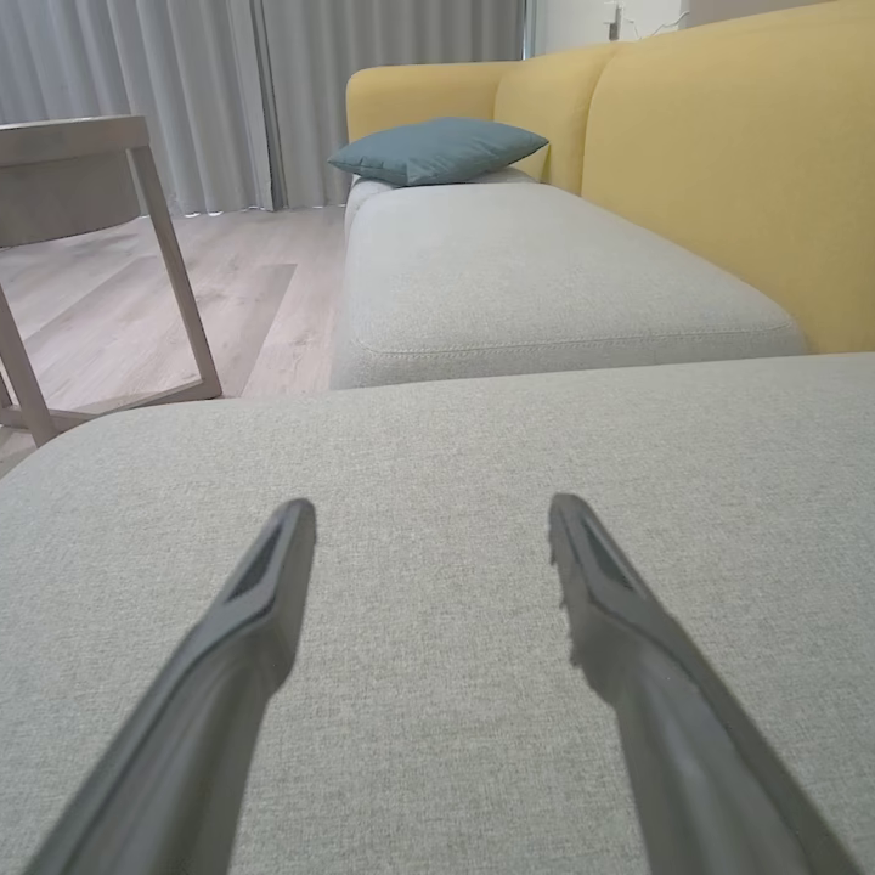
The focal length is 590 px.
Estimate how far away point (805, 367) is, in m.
0.472
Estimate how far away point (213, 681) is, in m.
0.068
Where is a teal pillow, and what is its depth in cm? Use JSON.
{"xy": [442, 150], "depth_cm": 160.1}
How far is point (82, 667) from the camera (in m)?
0.251
